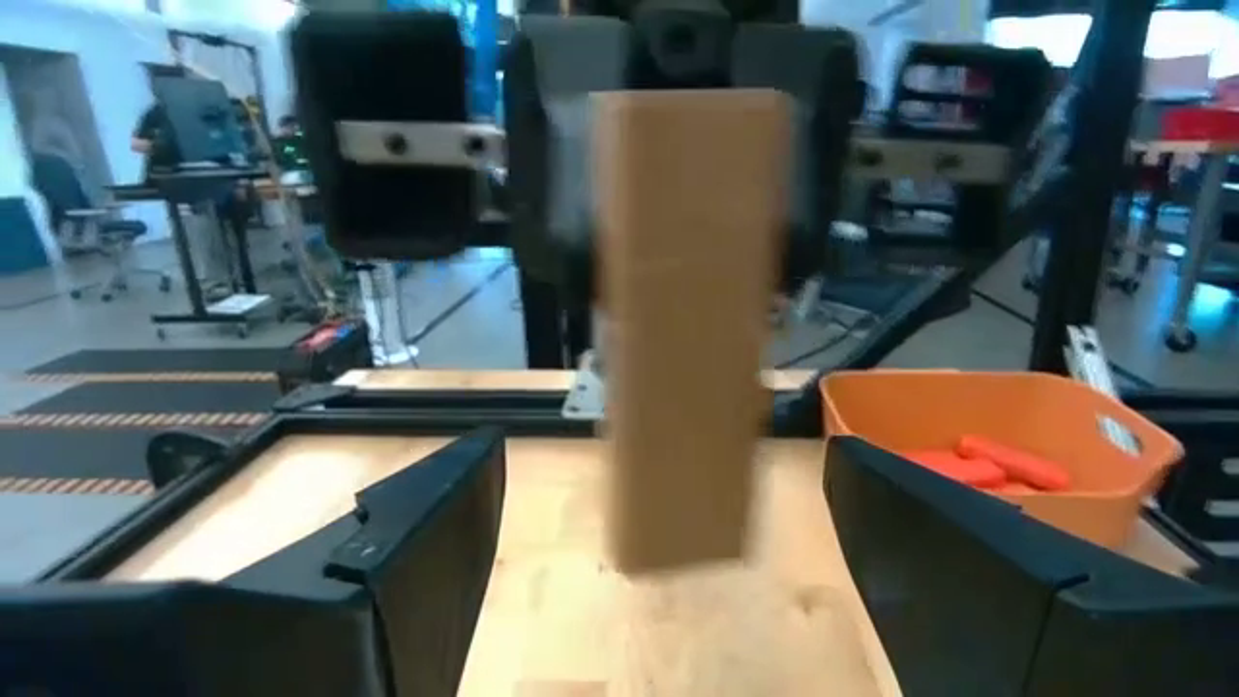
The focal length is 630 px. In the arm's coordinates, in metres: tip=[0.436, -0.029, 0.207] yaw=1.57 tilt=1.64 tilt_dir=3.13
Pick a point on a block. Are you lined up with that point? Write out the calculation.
Block: pixel (692, 320)
Where the gripper would land, going straight down: below the picture
Gap right in the picture ≈ 0.002 m
Gap up in the picture ≈ -0.004 m
Picture right, in the arm's axes = (cos(yaw), sin(yaw)) = (cos(1.57), sin(1.57)) = (0.001, 1.000)
Picture up, in the arm's axes = (-sin(yaw), cos(yaw)) = (-1.000, 0.001)
Move = gap right × picture right + gap up × picture up = 0.002 × (0.001, 1.000) + (-0.004) × (-1.000, 0.001) = (0.004, 0.002) m
New position = tip + move = (0.436, -0.029) + (0.004, 0.002) = (0.440, -0.027) m
Distance to move = √(0.004² + 0.002²) = 0.004 m
Lined up (within 0.02 m)? 0.004 < 0.02, so yes
